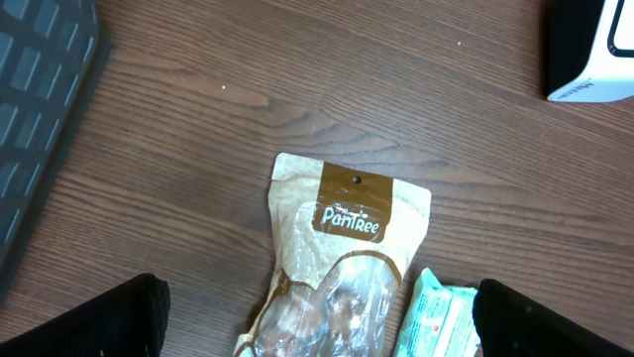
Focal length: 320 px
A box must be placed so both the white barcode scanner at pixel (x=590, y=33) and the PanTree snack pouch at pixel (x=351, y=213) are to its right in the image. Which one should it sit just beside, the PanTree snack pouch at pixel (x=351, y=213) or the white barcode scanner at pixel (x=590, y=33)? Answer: the PanTree snack pouch
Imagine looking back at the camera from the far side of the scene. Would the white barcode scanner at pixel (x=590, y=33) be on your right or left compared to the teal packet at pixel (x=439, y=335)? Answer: left
